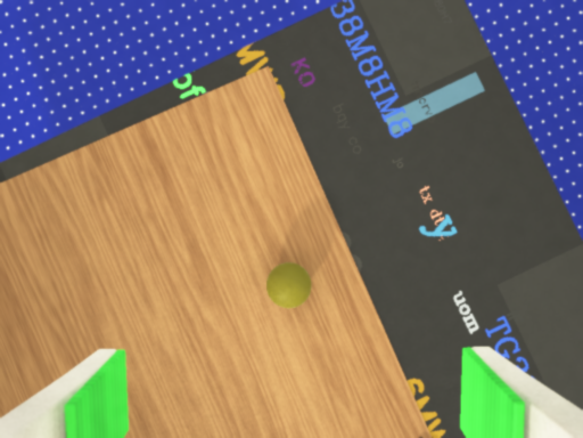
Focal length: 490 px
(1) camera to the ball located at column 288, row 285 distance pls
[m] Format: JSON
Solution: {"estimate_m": 0.414}
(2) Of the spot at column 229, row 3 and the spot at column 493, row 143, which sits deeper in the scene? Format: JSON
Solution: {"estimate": "spot at column 229, row 3"}
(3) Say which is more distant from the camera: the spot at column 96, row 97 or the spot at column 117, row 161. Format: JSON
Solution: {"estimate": "spot at column 96, row 97"}
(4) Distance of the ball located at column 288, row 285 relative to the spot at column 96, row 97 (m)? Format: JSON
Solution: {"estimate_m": 1.153}
